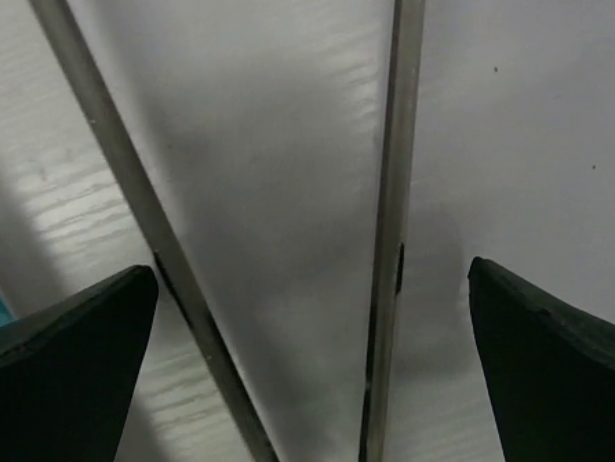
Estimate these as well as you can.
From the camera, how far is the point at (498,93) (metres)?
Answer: About 0.151 metres from the camera.
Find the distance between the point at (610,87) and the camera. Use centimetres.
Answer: Estimated at 15.2 centimetres.
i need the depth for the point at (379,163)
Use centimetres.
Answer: Around 15.3 centimetres.
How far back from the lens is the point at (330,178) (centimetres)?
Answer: About 15.4 centimetres.
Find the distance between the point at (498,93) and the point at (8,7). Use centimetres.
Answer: Somewhere around 13.5 centimetres.
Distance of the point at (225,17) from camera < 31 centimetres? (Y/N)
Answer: Y
